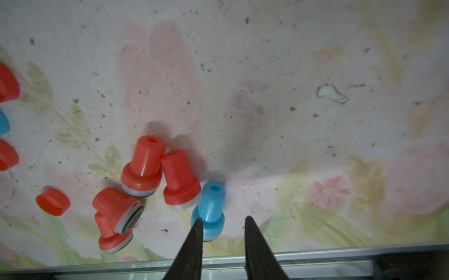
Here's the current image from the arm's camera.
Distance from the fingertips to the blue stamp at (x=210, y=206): 1.9cm.
